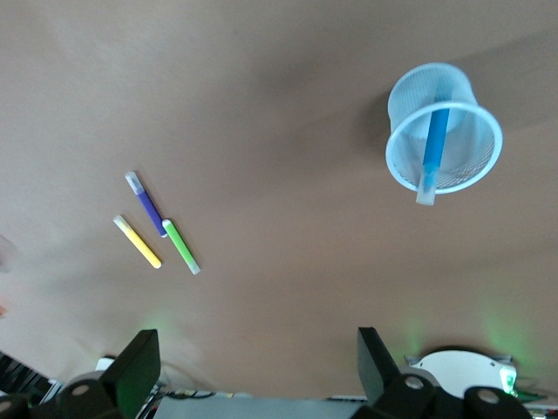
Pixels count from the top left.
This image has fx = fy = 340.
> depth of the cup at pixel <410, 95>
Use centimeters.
30.8 cm
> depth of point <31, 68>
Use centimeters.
44.7 cm
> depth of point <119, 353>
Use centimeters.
108.7 cm
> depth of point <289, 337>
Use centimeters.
75.0 cm
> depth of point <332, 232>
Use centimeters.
51.2 cm
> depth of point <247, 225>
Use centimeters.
54.5 cm
